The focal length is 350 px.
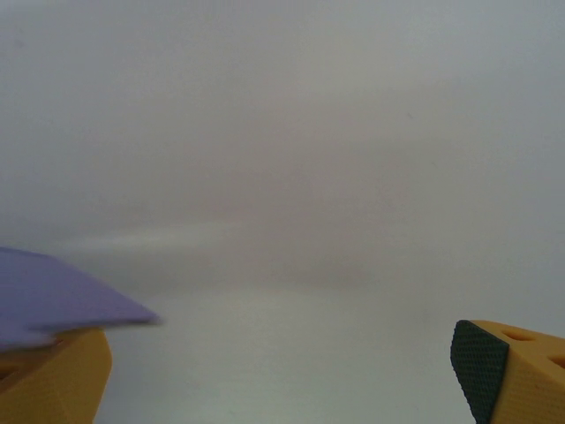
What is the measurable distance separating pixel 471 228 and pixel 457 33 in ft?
0.303

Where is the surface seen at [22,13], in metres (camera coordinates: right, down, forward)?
(-0.148, -0.112, 0.194)

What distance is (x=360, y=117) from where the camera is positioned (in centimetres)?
15.9

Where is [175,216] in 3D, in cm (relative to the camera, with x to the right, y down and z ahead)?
(-5.2, 0.2, 16.3)

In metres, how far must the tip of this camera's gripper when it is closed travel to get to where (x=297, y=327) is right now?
0.056

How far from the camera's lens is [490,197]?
14.6 centimetres

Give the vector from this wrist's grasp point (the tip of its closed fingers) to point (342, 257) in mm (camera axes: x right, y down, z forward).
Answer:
(24, -16, 56)

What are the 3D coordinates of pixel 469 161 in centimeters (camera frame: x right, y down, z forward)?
(8.1, -2.2, 15.0)

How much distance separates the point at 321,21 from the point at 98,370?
6.76 inches

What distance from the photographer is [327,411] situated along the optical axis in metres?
0.140

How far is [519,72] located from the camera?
0.154 m

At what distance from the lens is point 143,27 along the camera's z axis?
0.599 ft

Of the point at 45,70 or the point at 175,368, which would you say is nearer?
the point at 175,368

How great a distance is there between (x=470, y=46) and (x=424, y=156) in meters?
0.058

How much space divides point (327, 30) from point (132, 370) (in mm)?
184

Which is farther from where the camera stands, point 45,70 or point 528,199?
point 45,70

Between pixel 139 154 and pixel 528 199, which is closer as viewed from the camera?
pixel 528 199

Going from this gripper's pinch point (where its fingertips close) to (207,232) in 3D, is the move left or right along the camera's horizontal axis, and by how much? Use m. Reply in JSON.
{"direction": "left", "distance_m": 0.036}

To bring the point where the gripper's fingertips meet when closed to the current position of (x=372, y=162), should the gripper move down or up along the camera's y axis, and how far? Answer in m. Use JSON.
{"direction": "up", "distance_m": 0.058}

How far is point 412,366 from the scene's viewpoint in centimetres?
13.9

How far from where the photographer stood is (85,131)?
6.95 inches

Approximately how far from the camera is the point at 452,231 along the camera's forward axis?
0.146 m

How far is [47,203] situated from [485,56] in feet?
0.732

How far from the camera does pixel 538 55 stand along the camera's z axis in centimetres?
15.4
